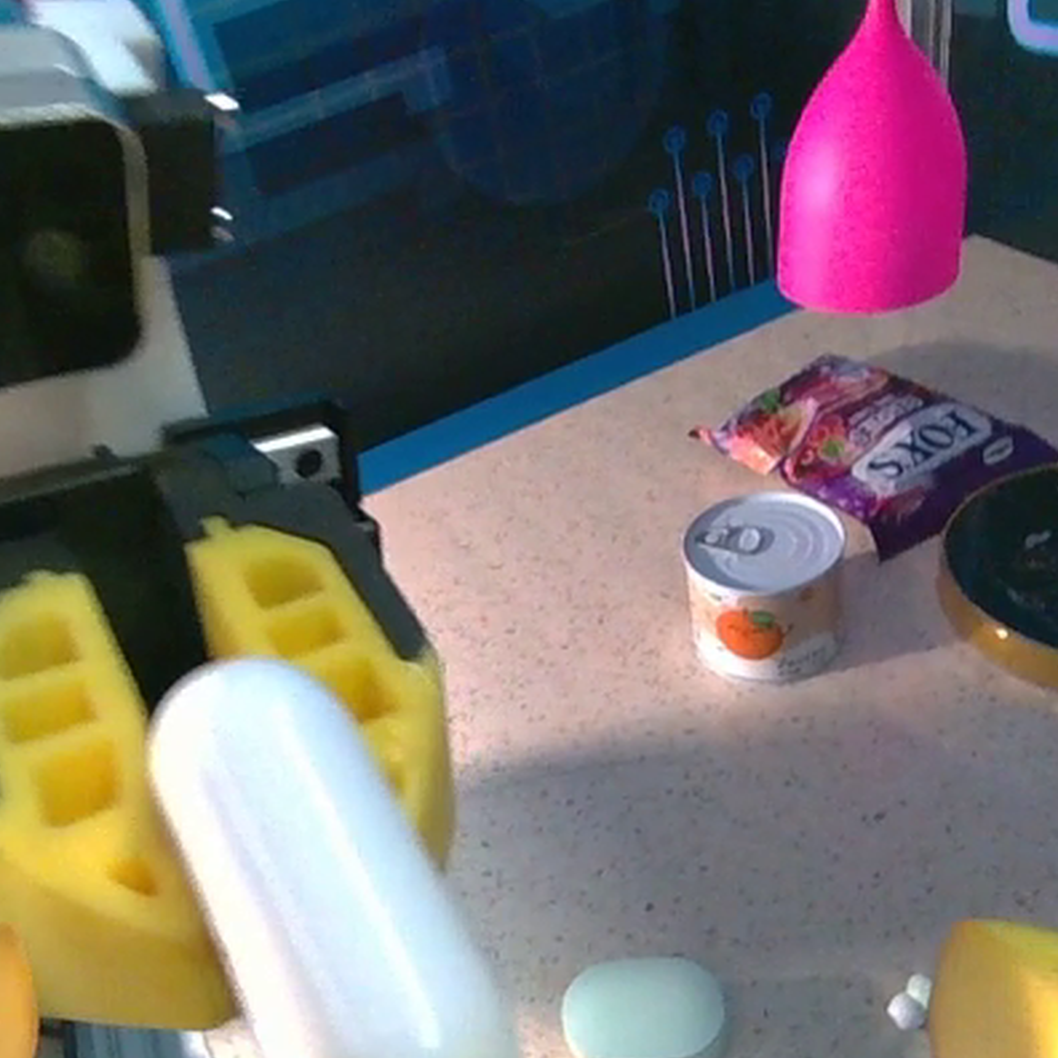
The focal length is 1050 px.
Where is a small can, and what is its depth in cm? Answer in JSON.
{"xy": [765, 554], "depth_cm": 49.4}
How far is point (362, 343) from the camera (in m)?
0.750
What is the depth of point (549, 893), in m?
0.452
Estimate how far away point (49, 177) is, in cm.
12.9
